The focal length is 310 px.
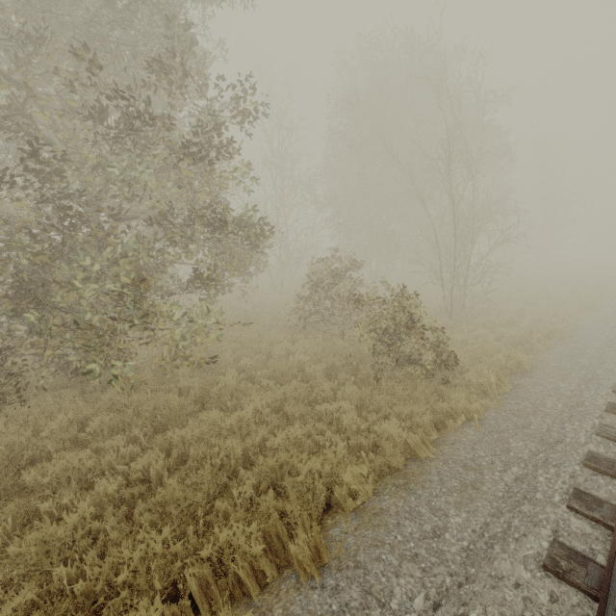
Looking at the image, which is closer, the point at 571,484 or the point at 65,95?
the point at 571,484

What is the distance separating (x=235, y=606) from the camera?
3.10m

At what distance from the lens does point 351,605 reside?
2.77 m

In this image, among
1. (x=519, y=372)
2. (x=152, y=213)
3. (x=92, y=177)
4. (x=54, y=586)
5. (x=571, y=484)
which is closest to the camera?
(x=54, y=586)

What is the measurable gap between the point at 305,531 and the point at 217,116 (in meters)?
7.05

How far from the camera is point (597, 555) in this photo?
3018 mm

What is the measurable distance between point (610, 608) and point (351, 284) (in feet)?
28.2

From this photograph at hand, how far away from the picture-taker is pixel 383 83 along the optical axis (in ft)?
64.3

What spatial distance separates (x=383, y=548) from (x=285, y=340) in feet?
23.6

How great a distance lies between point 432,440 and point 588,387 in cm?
372

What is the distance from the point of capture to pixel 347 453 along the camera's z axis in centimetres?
554

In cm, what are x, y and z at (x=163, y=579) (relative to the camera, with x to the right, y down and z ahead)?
(-152, 285, 323)

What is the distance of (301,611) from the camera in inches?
109

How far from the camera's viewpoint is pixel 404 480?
4363 millimetres

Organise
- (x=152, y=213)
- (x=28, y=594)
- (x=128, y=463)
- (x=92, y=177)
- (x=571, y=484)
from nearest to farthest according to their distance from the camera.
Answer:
(x=28, y=594)
(x=571, y=484)
(x=128, y=463)
(x=92, y=177)
(x=152, y=213)

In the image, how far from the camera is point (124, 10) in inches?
270

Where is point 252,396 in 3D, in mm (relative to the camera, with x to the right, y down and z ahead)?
(-1192, 1897, 6633)

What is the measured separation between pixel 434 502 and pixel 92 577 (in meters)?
3.87

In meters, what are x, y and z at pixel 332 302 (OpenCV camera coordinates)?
(0.91, -0.20, 11.43)

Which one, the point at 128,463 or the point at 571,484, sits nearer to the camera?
the point at 571,484

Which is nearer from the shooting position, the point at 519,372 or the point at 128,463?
the point at 128,463

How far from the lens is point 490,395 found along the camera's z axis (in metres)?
6.46

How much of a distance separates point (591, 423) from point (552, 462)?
1539 mm
